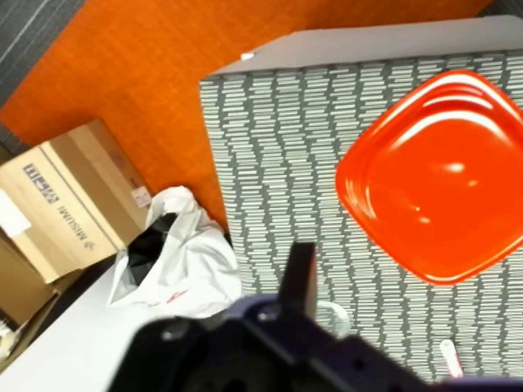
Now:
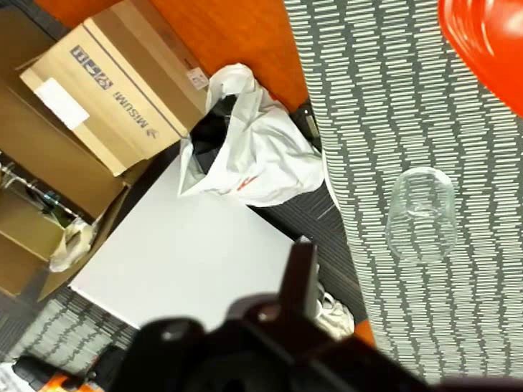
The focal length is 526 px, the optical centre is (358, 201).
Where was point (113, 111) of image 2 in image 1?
[55, 223]
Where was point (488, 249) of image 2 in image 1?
hidden
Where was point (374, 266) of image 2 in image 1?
hidden
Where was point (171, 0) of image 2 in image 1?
[125, 127]
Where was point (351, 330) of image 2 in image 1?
out of view
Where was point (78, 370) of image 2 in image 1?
out of view
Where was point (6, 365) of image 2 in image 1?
out of view
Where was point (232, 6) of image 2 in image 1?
[181, 138]
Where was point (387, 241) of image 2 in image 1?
hidden
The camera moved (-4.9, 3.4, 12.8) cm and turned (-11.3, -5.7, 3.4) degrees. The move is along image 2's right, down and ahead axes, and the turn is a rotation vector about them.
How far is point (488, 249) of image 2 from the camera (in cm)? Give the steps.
Match in image 1: hidden, so can't triangulate
Depth: about 69.8 cm
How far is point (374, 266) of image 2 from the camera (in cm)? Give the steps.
Match in image 1: hidden, so can't triangulate
Depth: about 74.0 cm
